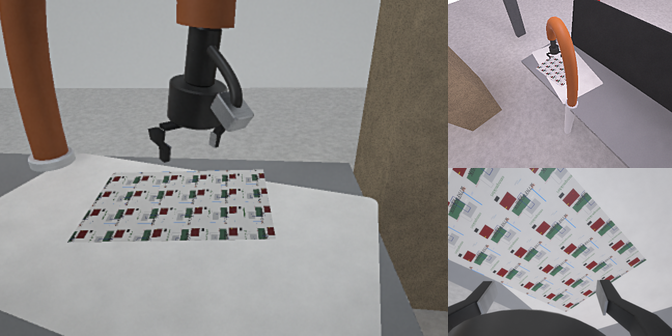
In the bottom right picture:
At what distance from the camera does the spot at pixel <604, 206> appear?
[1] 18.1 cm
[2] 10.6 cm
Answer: [1]
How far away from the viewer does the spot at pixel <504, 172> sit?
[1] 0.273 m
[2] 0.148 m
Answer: [2]
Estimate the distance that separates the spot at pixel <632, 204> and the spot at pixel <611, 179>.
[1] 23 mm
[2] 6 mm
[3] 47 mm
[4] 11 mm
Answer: [3]
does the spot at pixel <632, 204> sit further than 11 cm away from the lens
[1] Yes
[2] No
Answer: [1]
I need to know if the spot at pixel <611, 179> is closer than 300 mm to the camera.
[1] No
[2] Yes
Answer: [2]
